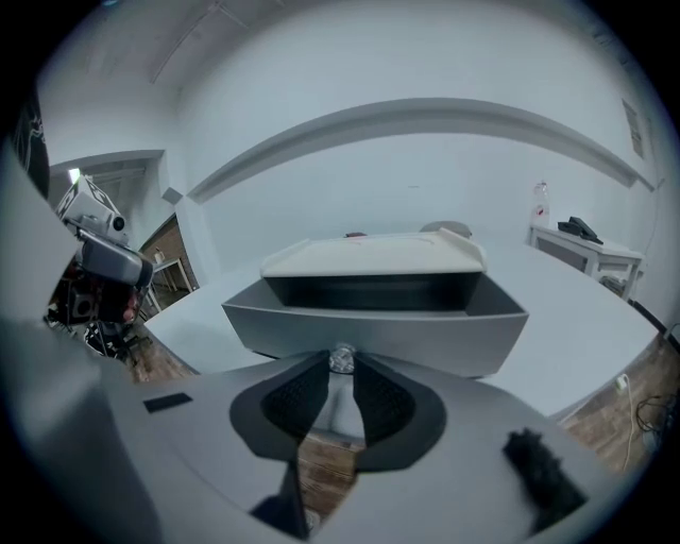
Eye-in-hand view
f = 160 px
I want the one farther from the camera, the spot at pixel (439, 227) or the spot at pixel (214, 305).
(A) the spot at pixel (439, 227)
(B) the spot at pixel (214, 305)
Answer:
A
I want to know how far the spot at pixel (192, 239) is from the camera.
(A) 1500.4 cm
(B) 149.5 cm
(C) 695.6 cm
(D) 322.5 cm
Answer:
B
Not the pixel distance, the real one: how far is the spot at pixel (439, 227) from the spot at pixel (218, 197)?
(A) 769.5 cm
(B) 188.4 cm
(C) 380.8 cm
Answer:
B
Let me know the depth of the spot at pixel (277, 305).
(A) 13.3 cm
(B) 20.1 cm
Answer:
B
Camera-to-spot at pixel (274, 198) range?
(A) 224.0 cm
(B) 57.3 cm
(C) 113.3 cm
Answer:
C
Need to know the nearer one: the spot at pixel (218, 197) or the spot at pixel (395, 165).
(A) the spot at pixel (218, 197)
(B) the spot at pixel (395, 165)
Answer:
B
